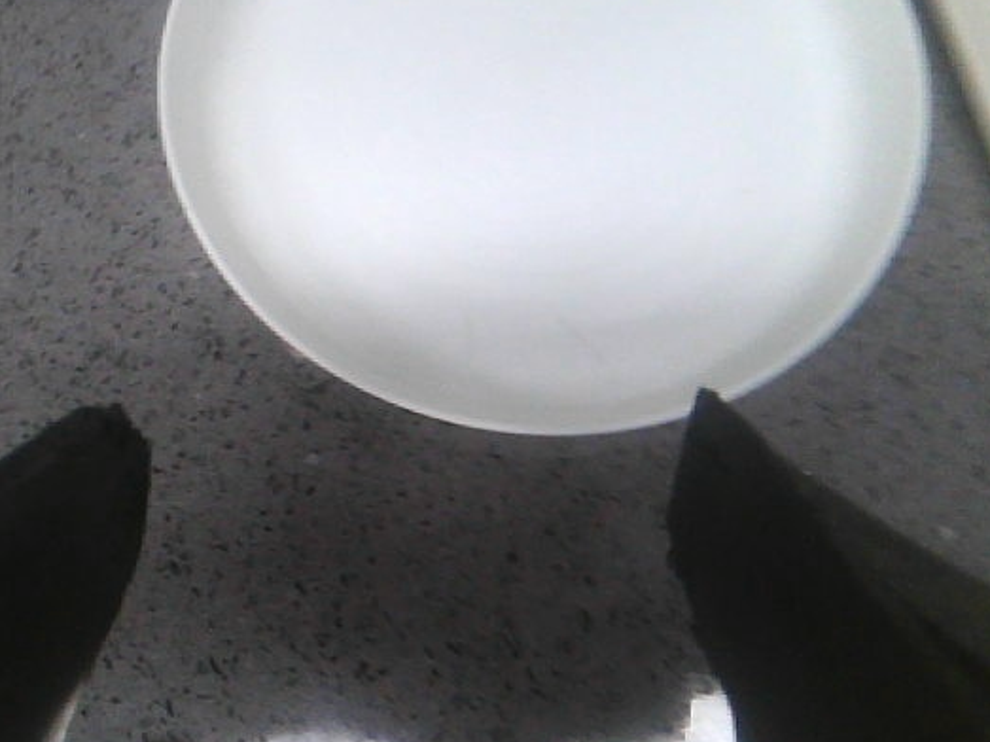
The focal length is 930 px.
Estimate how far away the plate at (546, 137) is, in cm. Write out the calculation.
True span ≈ 18.7 cm
Edge pixels: (165, 143), (924, 143)
Span in pixels = 924 − 165 = 759 px
Distance = focal length × true span ÷ span in pixels = 930 × 18.7 ÷ 759 = 22.9 cm
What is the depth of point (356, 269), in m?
0.236
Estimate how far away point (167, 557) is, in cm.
21.5
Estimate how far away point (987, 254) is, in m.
0.225
